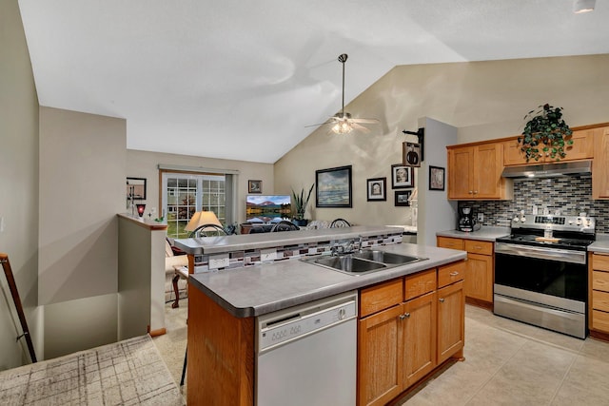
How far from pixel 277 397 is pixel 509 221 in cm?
398

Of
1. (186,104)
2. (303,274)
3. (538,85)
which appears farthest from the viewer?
(186,104)

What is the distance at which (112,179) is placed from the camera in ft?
14.3

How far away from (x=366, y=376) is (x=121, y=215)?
13.3 feet

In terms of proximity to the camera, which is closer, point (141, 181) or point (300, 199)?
point (141, 181)

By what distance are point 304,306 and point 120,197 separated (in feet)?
13.8

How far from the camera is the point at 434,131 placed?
13.0 ft

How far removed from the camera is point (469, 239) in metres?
3.67

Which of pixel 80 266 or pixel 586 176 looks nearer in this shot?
pixel 586 176

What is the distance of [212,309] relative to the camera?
55.7 inches

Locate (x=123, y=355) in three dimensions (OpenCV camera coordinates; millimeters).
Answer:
(-1581, 1328, 2529)

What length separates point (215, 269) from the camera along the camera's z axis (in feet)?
5.68

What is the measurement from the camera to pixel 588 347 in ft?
8.86

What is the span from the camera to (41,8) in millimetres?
2686

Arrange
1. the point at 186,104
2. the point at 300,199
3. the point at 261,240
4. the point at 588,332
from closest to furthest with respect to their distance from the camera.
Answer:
the point at 261,240 → the point at 588,332 → the point at 186,104 → the point at 300,199

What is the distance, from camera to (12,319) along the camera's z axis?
2.70 meters

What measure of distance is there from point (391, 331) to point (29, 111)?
4270mm

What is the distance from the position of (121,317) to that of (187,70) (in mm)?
3696

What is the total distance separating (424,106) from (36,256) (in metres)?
6.07

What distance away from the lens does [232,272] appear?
1.73 metres

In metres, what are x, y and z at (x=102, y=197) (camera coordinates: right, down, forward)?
(-2.99, -0.08, 4.29)

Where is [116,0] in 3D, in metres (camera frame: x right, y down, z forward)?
(-1.78, -1.92, 2.74)

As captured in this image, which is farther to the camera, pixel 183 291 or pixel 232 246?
pixel 183 291
